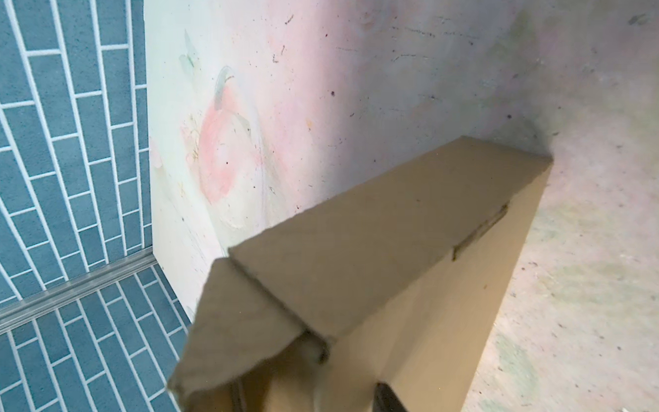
Pixel (x=354, y=98) sits 21.8 centimeters from the camera.
The camera sees pixel (x=599, y=406) at a depth of 17.4 centimeters.
Between pixel (x=265, y=387) and pixel (x=67, y=69), the one that lies farther from the camera is pixel (x=67, y=69).
As for pixel (x=602, y=228) and pixel (x=174, y=203), the farther away is pixel (x=174, y=203).
